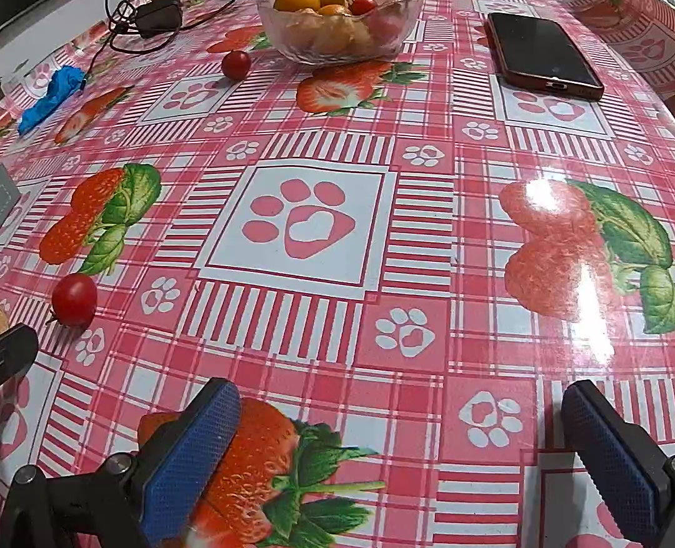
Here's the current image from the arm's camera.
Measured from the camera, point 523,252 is 136 mm away.
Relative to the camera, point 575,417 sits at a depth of 89 mm.
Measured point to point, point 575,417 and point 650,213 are 117 mm apart.
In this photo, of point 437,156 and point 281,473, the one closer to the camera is point 281,473.
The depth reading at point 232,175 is 183 mm.
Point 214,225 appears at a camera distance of 164 mm.
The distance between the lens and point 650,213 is 137 mm.
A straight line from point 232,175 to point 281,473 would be 138 mm long.
